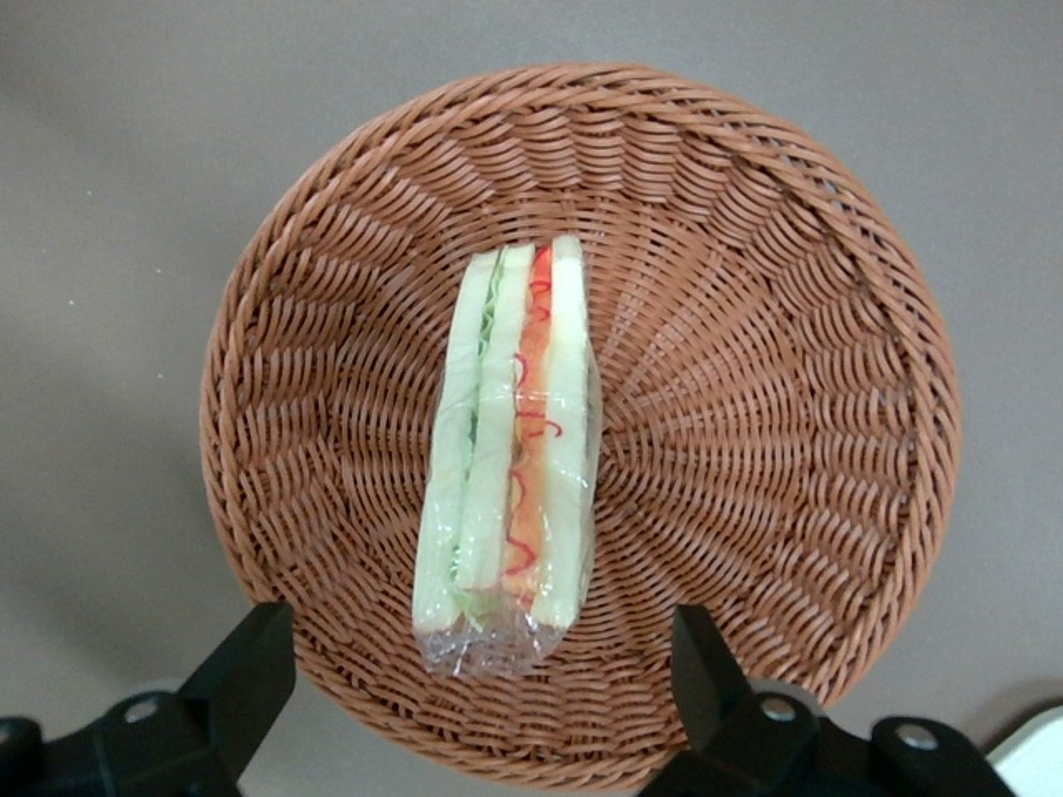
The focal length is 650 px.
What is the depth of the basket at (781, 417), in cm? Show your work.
True span ≈ 29.0 cm
Edge pixels: (233, 567), (921, 274)
Span in the image = √((921 − 233)² + (567 − 274)²) = 748 px
Distance from the camera = focal length × true span ÷ span in the image = 650 × 29.0 ÷ 748 = 25.2 cm
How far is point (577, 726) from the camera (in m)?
0.29
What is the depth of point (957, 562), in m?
0.30
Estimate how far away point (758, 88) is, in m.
0.27
